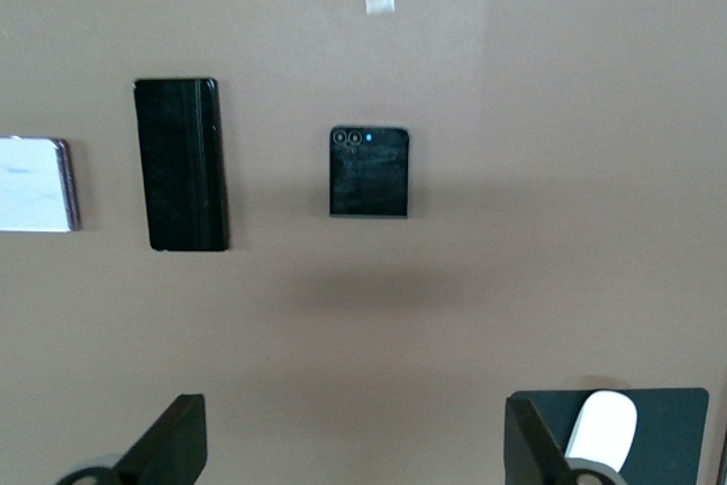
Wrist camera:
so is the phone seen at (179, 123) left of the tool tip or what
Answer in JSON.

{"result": true}

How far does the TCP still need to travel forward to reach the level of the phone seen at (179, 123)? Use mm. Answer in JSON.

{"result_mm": 292}

